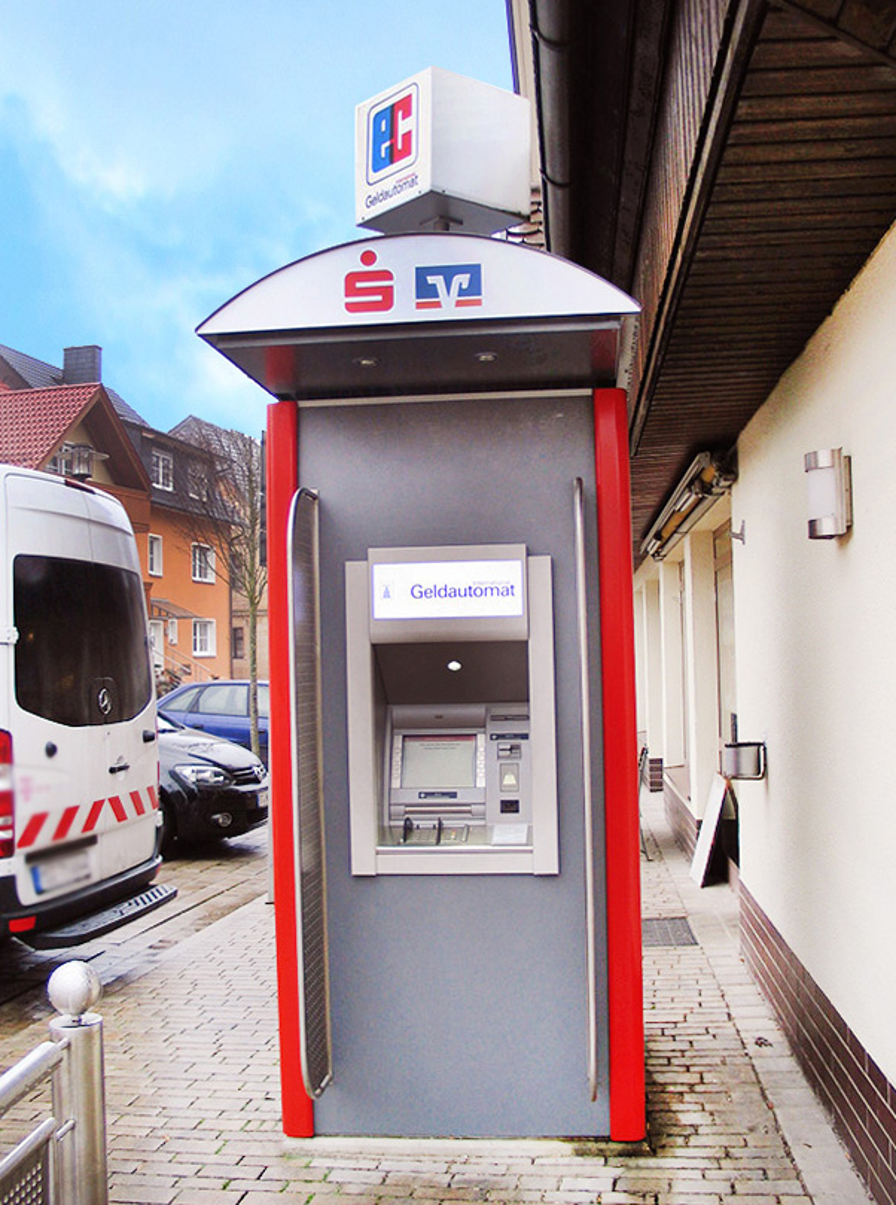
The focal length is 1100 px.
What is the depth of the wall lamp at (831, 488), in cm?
371.7
